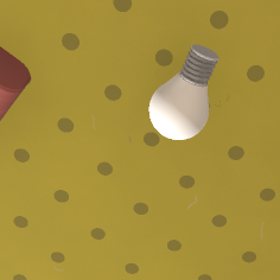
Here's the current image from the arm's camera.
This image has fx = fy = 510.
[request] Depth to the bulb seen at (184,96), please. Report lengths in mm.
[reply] 194
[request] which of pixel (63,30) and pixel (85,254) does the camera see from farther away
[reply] pixel (85,254)
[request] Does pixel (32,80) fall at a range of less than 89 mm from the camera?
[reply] No.
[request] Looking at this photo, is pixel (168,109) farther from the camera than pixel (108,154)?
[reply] No.
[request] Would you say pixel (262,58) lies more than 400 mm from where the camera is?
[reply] No.
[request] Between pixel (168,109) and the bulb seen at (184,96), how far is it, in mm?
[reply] 8
